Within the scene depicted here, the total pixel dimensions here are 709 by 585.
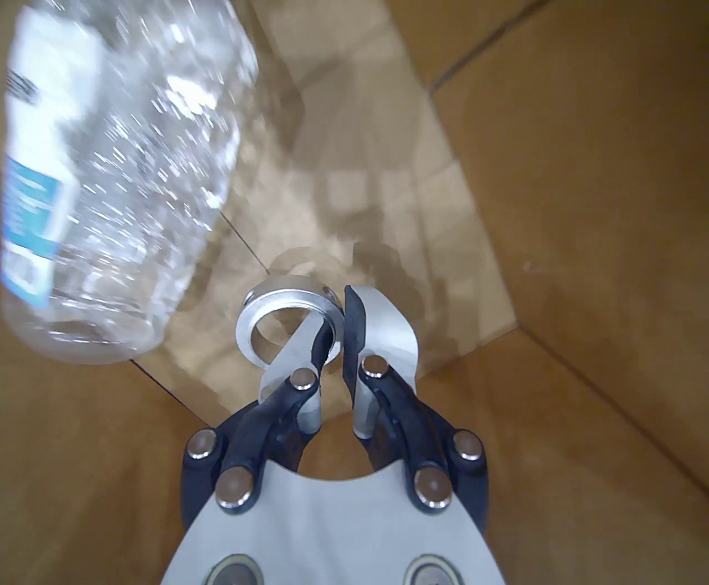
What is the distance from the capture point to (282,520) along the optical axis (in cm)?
5.7

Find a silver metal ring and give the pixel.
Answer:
[285, 288]

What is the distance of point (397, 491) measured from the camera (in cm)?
6.2

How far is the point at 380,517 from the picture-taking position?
0.058 meters

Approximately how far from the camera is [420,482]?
0.061 meters

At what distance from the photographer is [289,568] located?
5.1 centimetres

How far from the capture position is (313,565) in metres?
0.051

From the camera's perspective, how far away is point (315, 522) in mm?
57

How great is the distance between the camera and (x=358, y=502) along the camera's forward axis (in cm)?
6.0
